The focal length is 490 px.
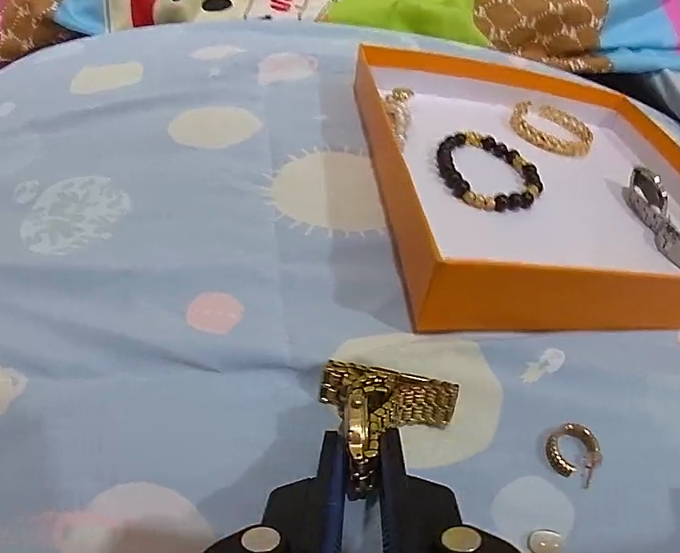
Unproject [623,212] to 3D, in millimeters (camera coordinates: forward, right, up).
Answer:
(243, 158, 39)

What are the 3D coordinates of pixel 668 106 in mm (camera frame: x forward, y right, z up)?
(418, 344, 190)

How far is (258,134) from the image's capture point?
246 millimetres

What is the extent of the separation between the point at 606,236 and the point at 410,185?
123 millimetres

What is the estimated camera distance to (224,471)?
4.82 inches

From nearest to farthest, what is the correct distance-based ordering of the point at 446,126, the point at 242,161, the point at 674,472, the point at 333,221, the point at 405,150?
the point at 674,472, the point at 333,221, the point at 242,161, the point at 405,150, the point at 446,126

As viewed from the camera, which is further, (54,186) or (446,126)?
(446,126)

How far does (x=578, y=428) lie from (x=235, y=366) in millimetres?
110

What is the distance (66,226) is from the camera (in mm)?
184

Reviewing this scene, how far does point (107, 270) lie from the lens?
0.554ft

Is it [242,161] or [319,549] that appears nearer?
[319,549]

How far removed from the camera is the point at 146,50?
1.066 feet

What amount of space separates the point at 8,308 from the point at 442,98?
27.6 centimetres

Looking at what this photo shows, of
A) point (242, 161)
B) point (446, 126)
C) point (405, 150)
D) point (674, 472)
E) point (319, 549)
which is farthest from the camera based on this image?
point (446, 126)

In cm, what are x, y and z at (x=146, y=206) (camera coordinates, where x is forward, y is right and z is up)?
(19.7, -8.2, 3.1)

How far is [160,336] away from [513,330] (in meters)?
0.12

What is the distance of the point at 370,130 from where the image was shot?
24.5cm

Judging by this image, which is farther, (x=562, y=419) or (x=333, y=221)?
(x=333, y=221)

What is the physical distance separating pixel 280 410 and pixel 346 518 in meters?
0.04

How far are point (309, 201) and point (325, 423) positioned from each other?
105 millimetres

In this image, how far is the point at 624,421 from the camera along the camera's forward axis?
0.470ft

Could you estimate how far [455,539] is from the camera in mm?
68

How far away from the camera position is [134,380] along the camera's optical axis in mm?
139
